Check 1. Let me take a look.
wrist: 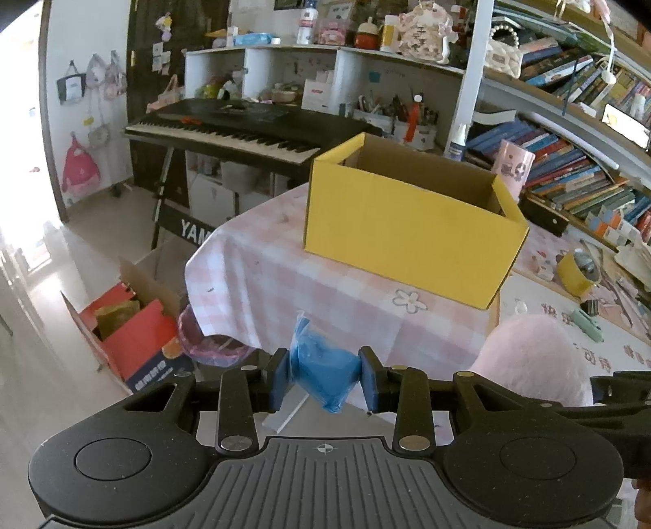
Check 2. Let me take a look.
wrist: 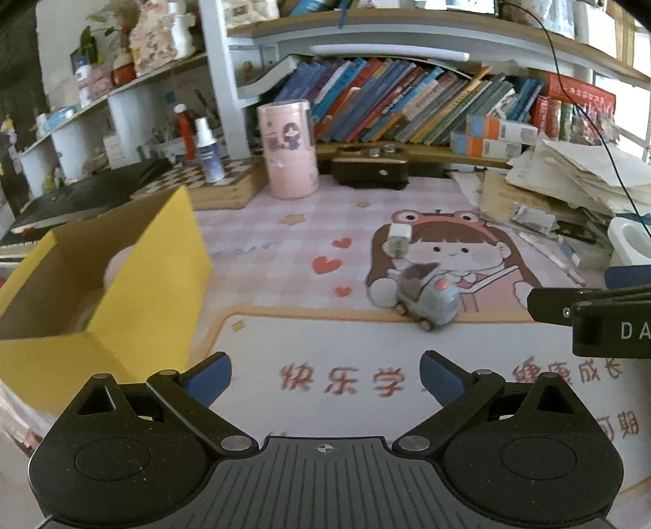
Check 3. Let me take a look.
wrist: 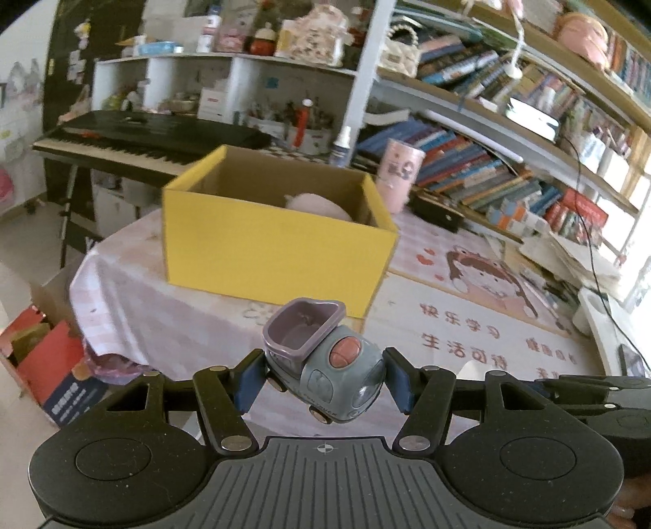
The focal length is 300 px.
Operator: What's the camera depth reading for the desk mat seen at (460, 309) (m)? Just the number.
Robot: 0.434
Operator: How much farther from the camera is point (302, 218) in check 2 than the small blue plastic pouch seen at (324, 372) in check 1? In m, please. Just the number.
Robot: 0.315
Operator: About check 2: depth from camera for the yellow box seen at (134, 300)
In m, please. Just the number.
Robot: 0.189
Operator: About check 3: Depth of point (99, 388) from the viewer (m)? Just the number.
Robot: 0.775
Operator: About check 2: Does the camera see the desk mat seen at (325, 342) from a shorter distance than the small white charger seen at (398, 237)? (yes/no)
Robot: yes
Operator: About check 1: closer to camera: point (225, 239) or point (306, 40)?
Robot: point (225, 239)
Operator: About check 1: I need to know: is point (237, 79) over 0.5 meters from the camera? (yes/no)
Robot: yes
